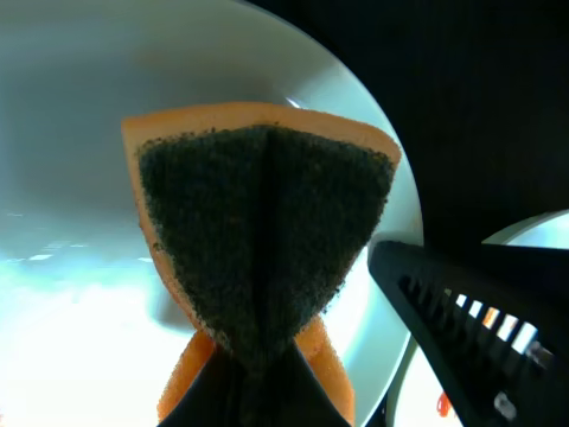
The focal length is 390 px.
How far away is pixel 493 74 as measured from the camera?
0.167 meters

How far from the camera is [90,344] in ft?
0.398

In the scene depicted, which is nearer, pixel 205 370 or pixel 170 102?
pixel 205 370

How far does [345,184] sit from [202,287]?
0.033 m

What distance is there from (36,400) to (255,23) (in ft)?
0.449

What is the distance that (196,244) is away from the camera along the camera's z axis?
2.72 inches

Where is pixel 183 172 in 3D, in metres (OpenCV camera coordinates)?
(-0.018, -0.007, 0.068)

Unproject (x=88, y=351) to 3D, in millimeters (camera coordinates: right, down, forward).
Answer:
(-65, 46, 122)

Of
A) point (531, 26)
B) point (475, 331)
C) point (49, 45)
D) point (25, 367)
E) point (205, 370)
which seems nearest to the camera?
point (205, 370)

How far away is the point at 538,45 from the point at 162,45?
0.161 m

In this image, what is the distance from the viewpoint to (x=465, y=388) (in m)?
0.123

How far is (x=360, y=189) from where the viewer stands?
7.4 centimetres

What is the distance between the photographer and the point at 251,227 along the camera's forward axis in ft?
0.231

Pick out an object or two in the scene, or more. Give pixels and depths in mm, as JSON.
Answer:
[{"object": "folded sponge", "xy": [266, 225], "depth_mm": 71}]

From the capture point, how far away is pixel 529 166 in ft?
0.631

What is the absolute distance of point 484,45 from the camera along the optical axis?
16.1 centimetres

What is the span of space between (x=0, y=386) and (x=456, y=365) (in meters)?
0.144

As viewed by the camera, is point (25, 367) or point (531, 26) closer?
point (25, 367)
